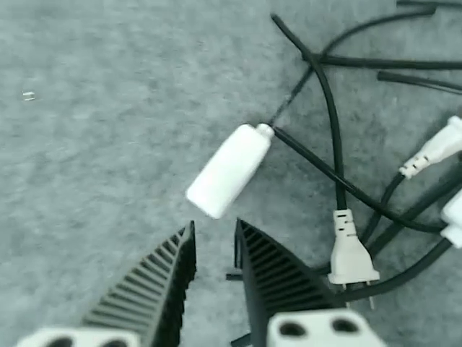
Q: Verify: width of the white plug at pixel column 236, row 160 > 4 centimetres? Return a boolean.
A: false
